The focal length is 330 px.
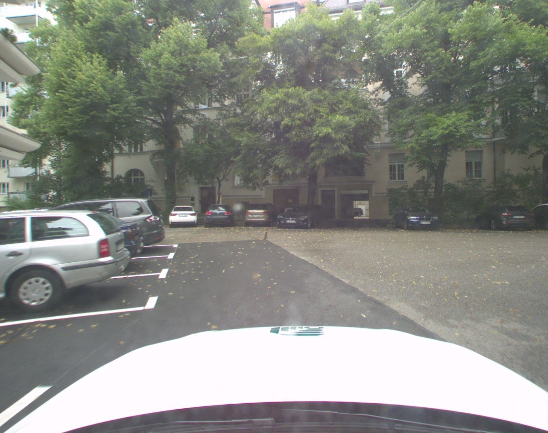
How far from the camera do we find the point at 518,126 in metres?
20.2

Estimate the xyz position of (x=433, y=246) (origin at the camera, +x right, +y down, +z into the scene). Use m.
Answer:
(5.10, 0.94, 10.25)

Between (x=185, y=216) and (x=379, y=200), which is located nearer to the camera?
(x=185, y=216)

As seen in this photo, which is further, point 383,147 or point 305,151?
point 383,147

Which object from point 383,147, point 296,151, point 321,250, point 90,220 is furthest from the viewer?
point 383,147

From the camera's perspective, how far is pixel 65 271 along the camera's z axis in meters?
5.13

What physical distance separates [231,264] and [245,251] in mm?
1847

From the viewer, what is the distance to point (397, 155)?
90.6 ft

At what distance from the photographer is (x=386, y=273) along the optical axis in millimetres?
6629

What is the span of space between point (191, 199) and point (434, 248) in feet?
86.8

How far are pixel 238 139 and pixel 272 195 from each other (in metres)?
11.8

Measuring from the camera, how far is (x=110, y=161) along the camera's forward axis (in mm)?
31634

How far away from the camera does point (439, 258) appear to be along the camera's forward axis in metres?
8.21

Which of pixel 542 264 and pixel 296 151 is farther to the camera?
pixel 296 151

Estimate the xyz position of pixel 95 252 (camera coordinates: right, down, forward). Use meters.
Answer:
(-2.75, 0.53, 5.30)

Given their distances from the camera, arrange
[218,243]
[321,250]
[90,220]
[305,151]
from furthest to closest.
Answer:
[305,151] → [218,243] → [321,250] → [90,220]

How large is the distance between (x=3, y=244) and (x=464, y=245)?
11.3 metres

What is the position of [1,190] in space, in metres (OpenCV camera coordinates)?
(-29.55, -2.91, 37.59)

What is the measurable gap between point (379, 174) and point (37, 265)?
2637 centimetres

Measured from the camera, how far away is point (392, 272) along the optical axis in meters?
6.68

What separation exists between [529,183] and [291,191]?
17797 mm

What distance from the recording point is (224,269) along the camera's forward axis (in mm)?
7386

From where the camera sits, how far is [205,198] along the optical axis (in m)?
33.1
